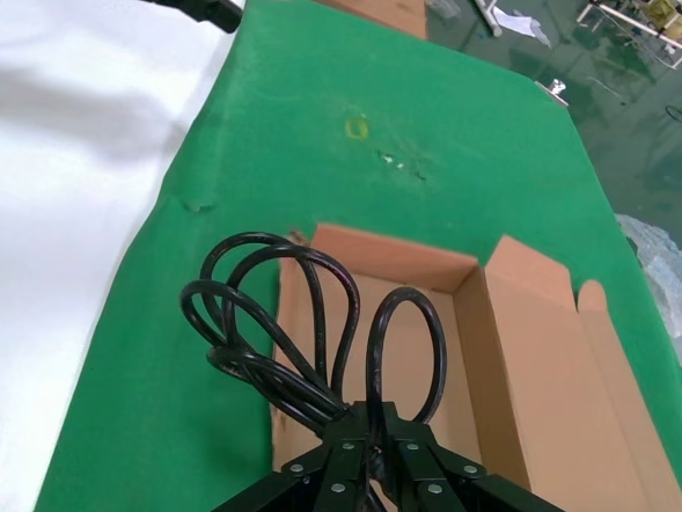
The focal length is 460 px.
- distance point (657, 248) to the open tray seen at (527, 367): 210.7 cm
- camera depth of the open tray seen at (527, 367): 42.4 cm
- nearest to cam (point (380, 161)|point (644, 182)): point (380, 161)
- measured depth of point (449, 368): 44.2 cm
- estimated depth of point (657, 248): 207.9 cm
